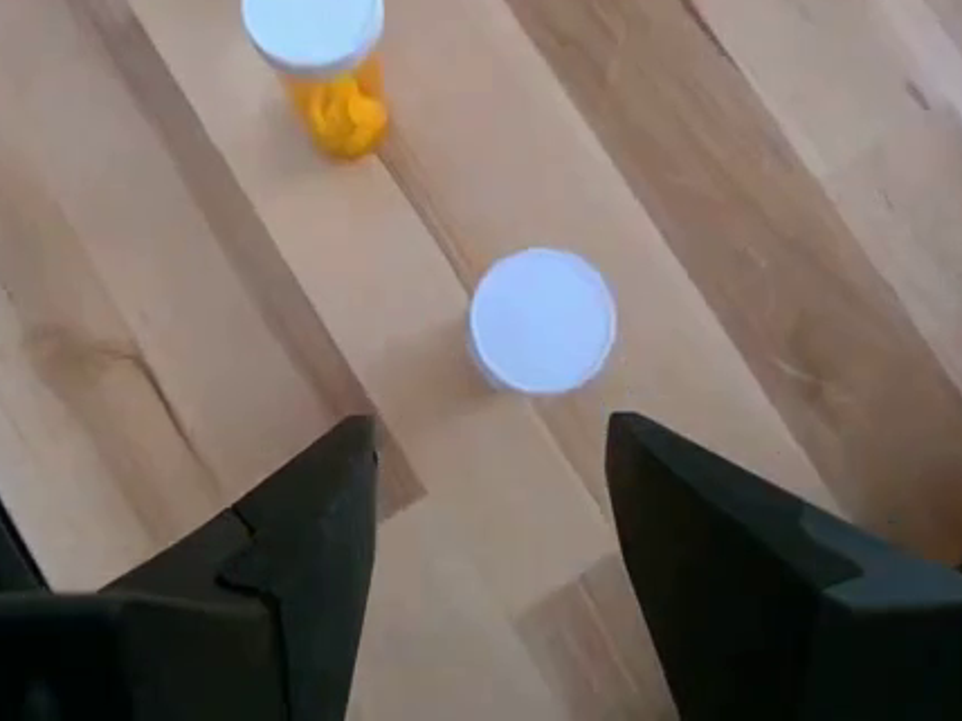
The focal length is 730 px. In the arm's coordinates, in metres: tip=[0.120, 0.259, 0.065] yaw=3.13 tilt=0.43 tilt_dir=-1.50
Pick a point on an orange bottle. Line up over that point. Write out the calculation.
Orange bottle: pixel (313, 43)
Spot straight below the gripper: (487, 408)
Error right in the picture ≈ -0.035 m
Error up in the picture ≈ 0.071 m
Picture right, in the arm's axes = (cos(yaw), sin(yaw)) = (cos(3.13), sin(3.13)) = (-1.000, 0.012)
Picture up, in the arm's axes = (-sin(yaw), cos(yaw)) = (-0.012, -1.000)
Move = error right * picture right + error up * picture up = -0.035 * (-1.000, 0.012) + 0.071 * (-0.012, -1.000) = (0.034, -0.071) m
New position = tip + move = (0.120, 0.259) + (0.034, -0.071) = (0.154, 0.188) m
Distance to move = sqrt(0.034^2 + (-0.071)^2) = 0.079 m
Lined up before the move (within 0.02 m)? 0.079 >= 0.02, so no
